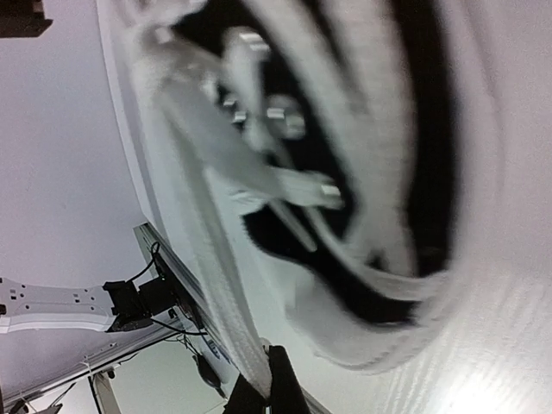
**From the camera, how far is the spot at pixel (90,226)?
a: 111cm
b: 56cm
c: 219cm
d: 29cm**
b

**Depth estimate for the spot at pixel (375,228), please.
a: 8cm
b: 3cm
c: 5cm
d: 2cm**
c

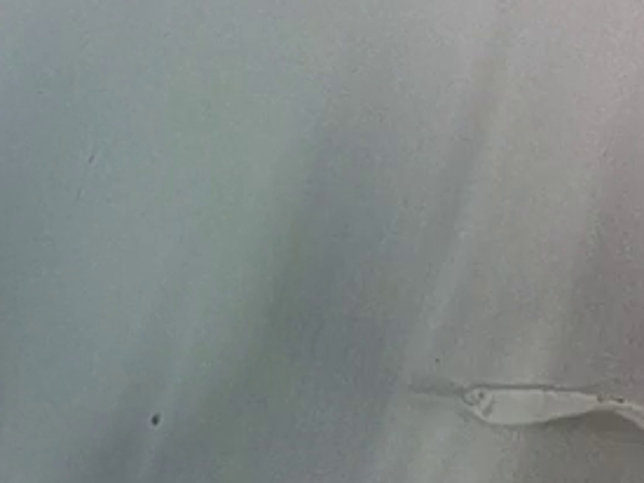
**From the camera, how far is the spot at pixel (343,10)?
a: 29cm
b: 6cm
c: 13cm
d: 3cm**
a

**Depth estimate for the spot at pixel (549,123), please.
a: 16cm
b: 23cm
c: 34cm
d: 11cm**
b

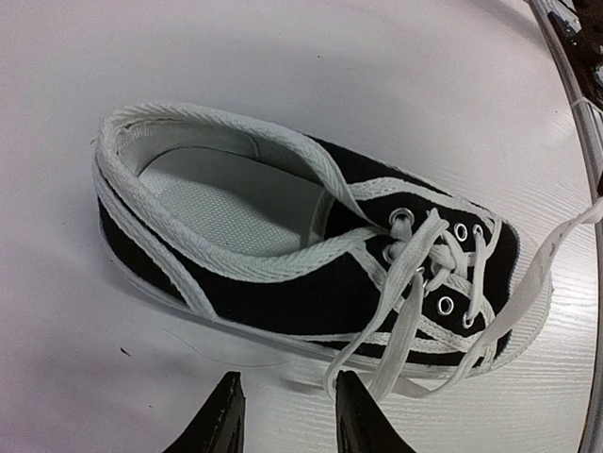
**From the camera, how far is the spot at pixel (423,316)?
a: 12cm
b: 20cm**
a

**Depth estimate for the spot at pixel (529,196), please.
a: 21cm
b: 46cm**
a

